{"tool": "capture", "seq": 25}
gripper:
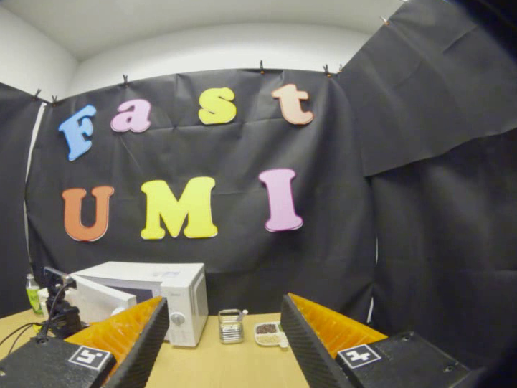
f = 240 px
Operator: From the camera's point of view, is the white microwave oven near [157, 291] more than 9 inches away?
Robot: yes
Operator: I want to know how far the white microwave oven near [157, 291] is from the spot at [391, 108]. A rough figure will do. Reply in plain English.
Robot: The spot at [391, 108] lies at a distance from the white microwave oven near [157, 291] of about 42 inches.
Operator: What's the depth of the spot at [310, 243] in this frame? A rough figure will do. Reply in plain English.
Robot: The scene depth at the spot at [310, 243] is 34 inches.
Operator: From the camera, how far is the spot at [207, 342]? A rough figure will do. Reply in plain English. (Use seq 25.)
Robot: Relative to the camera, the spot at [207, 342] sits at a depth of 20 inches.
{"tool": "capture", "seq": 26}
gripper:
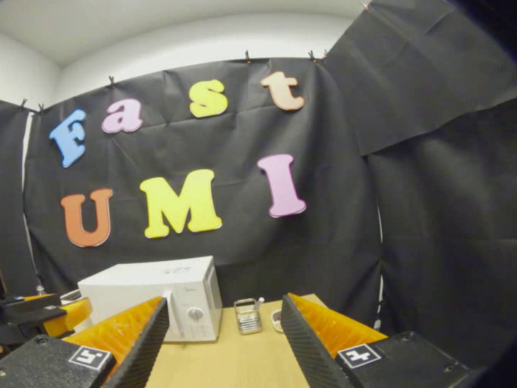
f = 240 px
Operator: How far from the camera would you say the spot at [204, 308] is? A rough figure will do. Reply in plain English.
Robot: The z-distance from the camera to the spot at [204, 308] is 19 inches.
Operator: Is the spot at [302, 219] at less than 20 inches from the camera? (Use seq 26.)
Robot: no
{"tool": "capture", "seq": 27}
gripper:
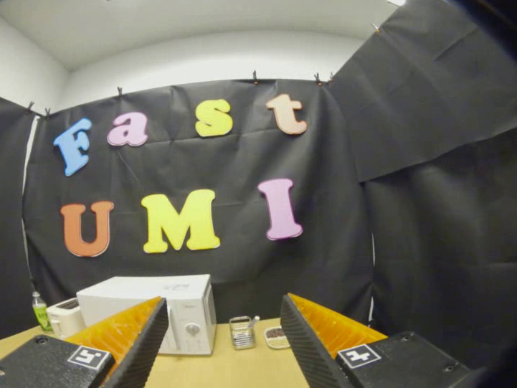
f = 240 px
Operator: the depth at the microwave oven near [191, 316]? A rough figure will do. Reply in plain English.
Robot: Looking through the camera, the microwave oven near [191, 316] is about 19 inches away.
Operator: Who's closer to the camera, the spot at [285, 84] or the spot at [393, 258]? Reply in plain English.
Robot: Depth-wise, of the spot at [285, 84] and the spot at [393, 258], the nearer is the spot at [393, 258].
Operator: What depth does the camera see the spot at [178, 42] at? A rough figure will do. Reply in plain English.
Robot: The distance from the camera to the spot at [178, 42] is 48 inches.
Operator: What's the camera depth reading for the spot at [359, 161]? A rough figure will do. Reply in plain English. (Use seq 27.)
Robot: The spot at [359, 161] appears at a camera distance of 38 inches.
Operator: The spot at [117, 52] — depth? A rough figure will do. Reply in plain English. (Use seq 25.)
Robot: The scene depth at the spot at [117, 52] is 44 inches.
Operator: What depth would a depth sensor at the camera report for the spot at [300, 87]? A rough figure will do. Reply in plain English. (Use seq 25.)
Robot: The spot at [300, 87] sits 39 inches from the camera.
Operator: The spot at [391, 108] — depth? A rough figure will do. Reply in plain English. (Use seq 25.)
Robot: The spot at [391, 108] appears at a camera distance of 28 inches.
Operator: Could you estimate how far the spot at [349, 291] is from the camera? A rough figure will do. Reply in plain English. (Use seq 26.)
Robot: Measured from the camera, the spot at [349, 291] is 34 inches away.
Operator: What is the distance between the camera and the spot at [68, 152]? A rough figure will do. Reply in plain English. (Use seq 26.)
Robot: The spot at [68, 152] sits 33 inches from the camera.
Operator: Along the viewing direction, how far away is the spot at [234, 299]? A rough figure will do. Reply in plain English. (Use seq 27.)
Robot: The spot at [234, 299] lies at roughly 32 inches from the camera.
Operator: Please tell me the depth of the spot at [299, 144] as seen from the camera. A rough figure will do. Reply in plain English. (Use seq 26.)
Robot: Relative to the camera, the spot at [299, 144] sits at a depth of 35 inches.
